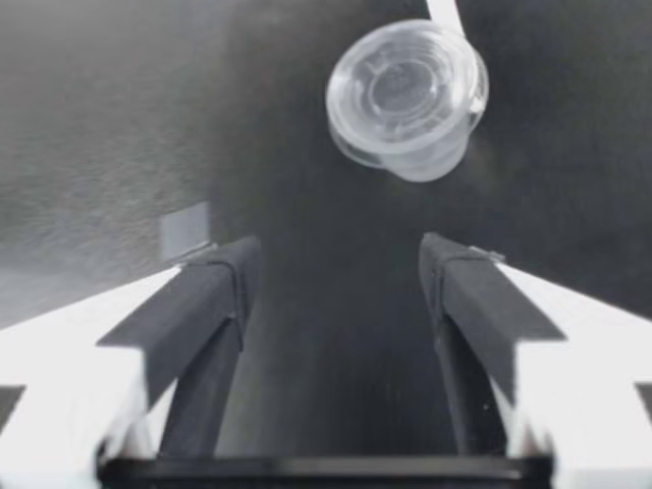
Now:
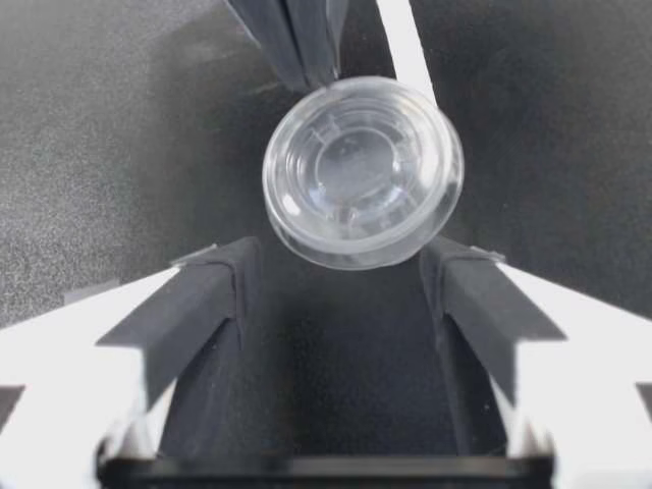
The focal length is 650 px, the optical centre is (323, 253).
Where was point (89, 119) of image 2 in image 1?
[180, 76]
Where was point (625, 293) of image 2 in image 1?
[623, 186]
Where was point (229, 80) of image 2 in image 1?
[296, 39]
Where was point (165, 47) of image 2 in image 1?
[242, 15]
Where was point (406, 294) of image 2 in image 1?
[443, 196]
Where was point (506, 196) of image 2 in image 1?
[526, 116]
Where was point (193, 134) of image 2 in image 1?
[266, 83]
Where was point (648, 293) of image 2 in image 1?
[642, 184]
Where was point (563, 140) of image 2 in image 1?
[574, 69]
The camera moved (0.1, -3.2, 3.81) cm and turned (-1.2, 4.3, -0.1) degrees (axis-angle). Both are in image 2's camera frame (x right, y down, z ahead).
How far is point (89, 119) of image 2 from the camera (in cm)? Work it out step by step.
In image 1: (180, 76)
Lens distortion: small
Without the rotation = (180, 76) rotated by (1.2, -4.3, 0.1) degrees = (127, 57)
Disparity in y = 57 - 119 = -62 px
Pixels from centre = 57 - 253 = -196 px
Depth = (focal length * move down - pixels from centre * move ahead) / disparity = (650 * (-3.2) - (-196) * 3.81) / (-62) = (-2080 - (-746.76)) / (-62) = -1333.24 / (-62) = 21.5 cm
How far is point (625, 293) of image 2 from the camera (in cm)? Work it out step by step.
In image 1: (623, 186)
Lens distortion: small
Without the rotation = (623, 186) rotated by (1.2, -4.3, 0.1) degrees = (566, 175)
Disparity in y = 175 - 293 = -118 px
Pixels from centre = 175 - 253 = -78 px
Depth = (focal length * move down - pixels from centre * move ahead) / disparity = (650 * (-3.2) - (-78) * 3.81) / (-118) = (-2080 - (-297.18)) / (-118) = -1782.82 / (-118) = 15.1 cm
